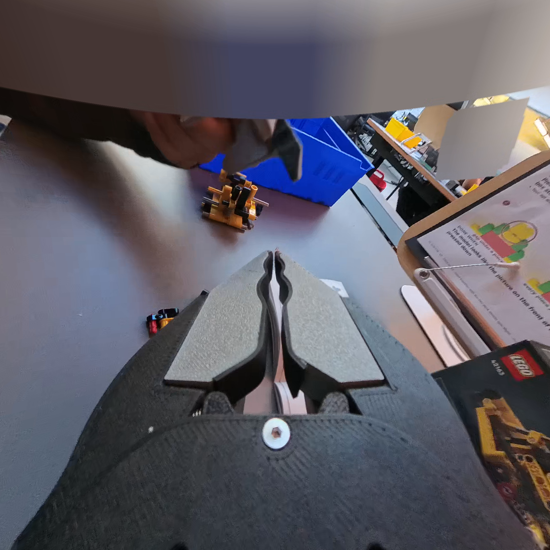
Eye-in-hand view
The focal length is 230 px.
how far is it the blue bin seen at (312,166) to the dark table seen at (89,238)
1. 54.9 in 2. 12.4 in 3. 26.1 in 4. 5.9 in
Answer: 2
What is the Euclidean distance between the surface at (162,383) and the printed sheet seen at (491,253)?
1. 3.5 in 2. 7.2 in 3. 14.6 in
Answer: 3
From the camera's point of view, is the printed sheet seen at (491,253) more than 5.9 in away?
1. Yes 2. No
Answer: 1
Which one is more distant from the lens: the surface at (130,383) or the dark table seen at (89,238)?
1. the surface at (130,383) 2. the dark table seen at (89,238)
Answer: 2
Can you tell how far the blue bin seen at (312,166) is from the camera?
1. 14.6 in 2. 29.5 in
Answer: 1
